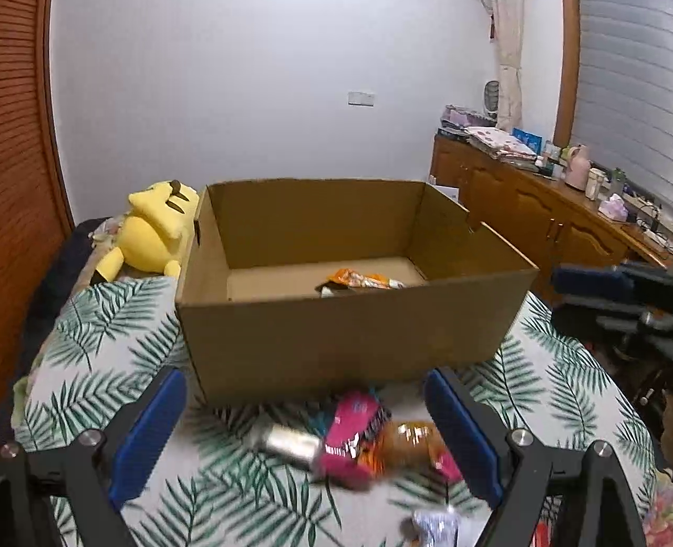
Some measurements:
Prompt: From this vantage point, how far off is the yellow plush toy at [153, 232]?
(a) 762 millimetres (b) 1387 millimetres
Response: (a)

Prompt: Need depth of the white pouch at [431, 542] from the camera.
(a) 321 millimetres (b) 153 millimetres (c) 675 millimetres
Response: (b)

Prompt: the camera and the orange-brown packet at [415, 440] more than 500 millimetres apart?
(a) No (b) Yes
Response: (a)

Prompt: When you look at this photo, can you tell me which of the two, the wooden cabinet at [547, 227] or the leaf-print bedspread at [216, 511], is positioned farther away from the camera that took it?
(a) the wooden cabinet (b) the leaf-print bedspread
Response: (a)

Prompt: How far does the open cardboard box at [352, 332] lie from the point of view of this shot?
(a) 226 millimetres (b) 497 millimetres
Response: (a)

